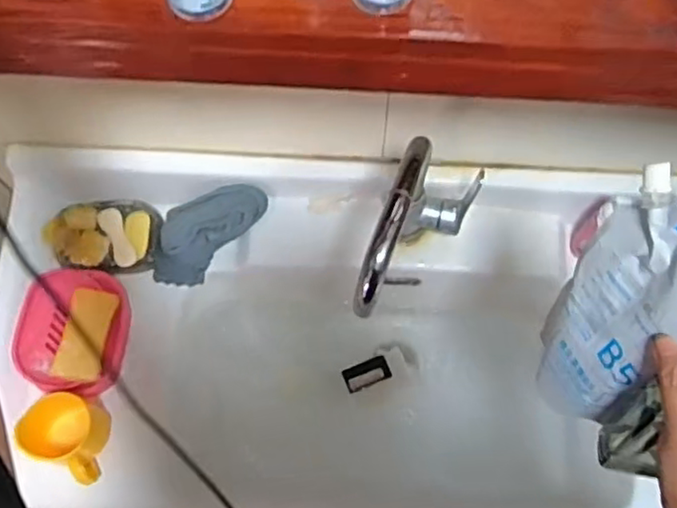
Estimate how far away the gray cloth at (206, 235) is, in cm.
80.1
